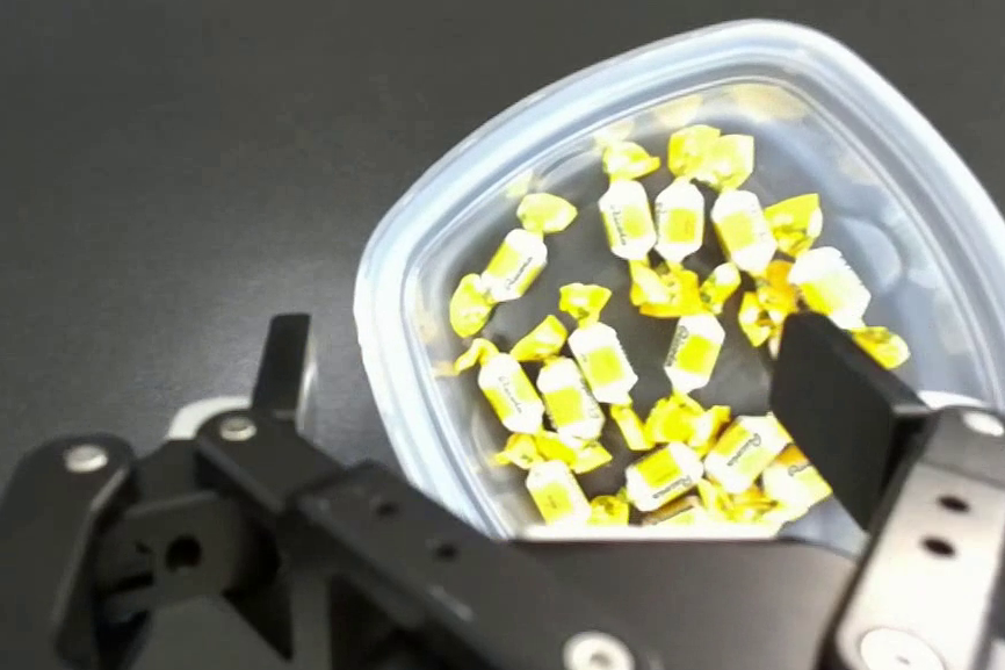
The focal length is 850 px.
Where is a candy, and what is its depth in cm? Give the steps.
Pixel: (663, 474)
Edges: (628, 495), (696, 456)
Apparent size = √((696 - 628)² + (495 - 456)²) = 78 px
True size ≈ 2.6 cm
Depth = focal length × true size / apparent size = 850 × 2.6 / 78 = 28.3 cm
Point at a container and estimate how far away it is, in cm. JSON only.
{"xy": [756, 76], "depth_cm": 25.0}
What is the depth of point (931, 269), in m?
0.25
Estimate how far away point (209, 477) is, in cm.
11.0
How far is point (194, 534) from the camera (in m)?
0.11
